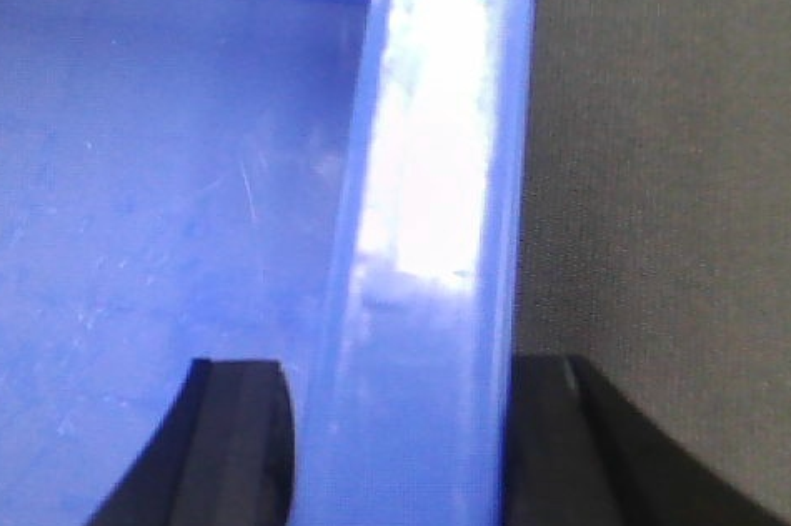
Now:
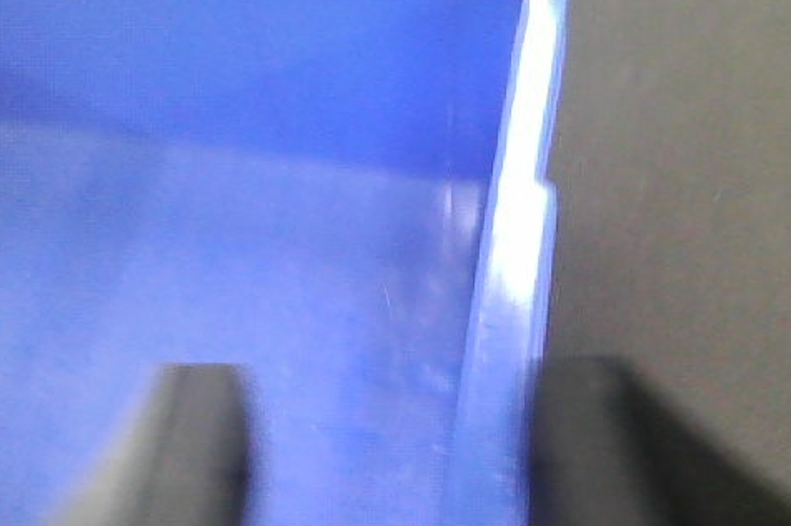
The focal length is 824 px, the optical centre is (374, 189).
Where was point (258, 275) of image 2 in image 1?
[125, 81]
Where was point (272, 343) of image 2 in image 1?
[151, 180]
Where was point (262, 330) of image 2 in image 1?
[136, 162]
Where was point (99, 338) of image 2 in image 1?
out of view
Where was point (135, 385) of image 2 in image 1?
out of view
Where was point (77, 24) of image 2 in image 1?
out of view
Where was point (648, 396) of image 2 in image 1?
on the gripper
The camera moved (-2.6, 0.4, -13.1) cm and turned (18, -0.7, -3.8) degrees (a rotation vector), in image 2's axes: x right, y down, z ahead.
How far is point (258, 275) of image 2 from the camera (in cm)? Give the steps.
In image 1: (125, 81)
Lens distortion: small
Corrected for the turn = (125, 81) rotated by (-18, 0.7, 3.8) degrees = (134, 326)
Disparity in x = 134 − 258 = -124 px
Pixels from centre = 134 − 374 = -240 px
Depth = (focal length × move right − pixels from centre × move ahead) ÷ disparity = (824 × (-2.6) − (-240) × (-13.1)) ÷ (-124) = (-2142.4 − 3144) ÷ (-124) = -5286.4 ÷ (-124) = 42.6 cm
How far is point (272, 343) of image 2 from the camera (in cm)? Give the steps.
In image 1: (151, 180)
Lens distortion: small
Corrected for the turn = (151, 180) rotated by (-18, 0.7, 3.8) degrees = (144, 431)
Disparity in x = 144 − 272 = -128 px
Pixels from centre = 144 − 374 = -230 px
Depth = (focal length × move right − pixels from centre × move ahead) ÷ disparity = (824 × (-2.6) − (-230) × (-13.1)) ÷ (-128) = (-2142.4 − 3013) ÷ (-128) = -5155.4 ÷ (-128) = 40.3 cm
